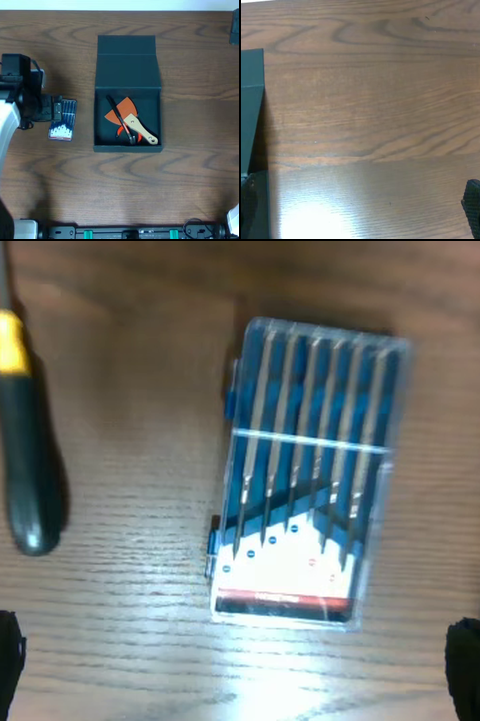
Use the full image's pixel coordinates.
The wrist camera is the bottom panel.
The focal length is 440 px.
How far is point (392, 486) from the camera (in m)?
0.209
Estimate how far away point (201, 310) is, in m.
0.189
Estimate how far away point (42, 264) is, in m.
0.181
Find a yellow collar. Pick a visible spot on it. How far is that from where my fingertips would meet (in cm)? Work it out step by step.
Where the fingertips would meet: pixel (232, 639), depth: about 9.5 cm
Yellow collar: pixel (10, 347), depth: about 17.4 cm
Ahead = object depth - fingertip depth = 17.4 - 9.5 = 7.9 cm
Right of the fingertips: about -9.0 cm
Down from the fingertips: about -8.9 cm
Straight-line distance = sqrt(ahead^2 + right^2 + down^2) = sqrt(7.9^2 + (-9.0)^2 + (-8.9)^2) = 14.9 cm
